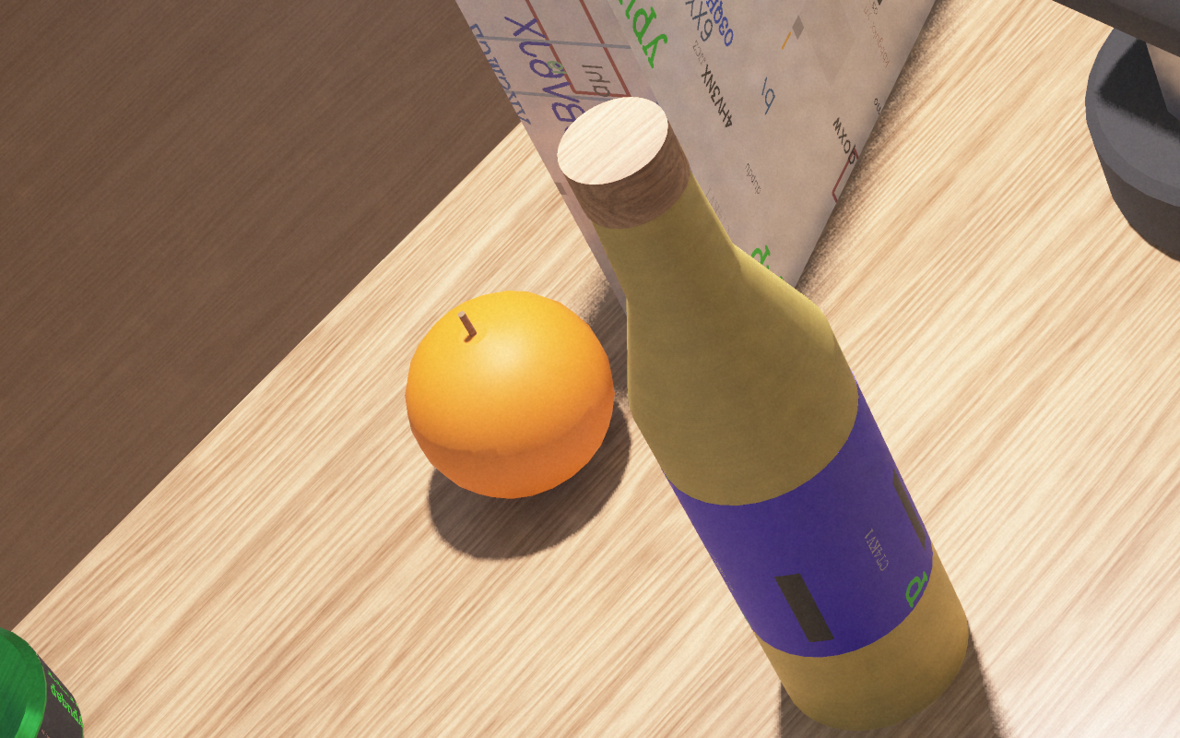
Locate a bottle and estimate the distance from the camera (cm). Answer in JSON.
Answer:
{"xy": [766, 438], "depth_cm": 81.1}

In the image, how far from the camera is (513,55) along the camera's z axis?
3.149ft

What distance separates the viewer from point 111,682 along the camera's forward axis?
1037mm

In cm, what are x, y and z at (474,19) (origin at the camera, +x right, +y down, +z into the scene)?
(-3.6, -11.0, 95.3)

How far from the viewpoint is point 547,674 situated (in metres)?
0.969

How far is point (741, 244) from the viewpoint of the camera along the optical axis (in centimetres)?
100.3

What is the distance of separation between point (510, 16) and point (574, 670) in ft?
0.684

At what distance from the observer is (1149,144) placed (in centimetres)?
97.3

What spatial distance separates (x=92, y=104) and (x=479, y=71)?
0.414m

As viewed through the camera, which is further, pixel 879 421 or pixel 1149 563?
pixel 879 421

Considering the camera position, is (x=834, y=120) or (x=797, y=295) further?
(x=834, y=120)

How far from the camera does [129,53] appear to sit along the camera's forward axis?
114.11 inches

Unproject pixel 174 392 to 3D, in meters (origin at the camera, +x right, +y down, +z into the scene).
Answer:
(-0.353, 0.020, 2.567)

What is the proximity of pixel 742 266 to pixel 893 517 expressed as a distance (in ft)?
0.338

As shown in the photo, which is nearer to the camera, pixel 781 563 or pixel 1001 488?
pixel 781 563

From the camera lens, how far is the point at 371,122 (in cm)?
270.2

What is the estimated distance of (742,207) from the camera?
3.282 feet

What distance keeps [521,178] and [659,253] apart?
353 mm
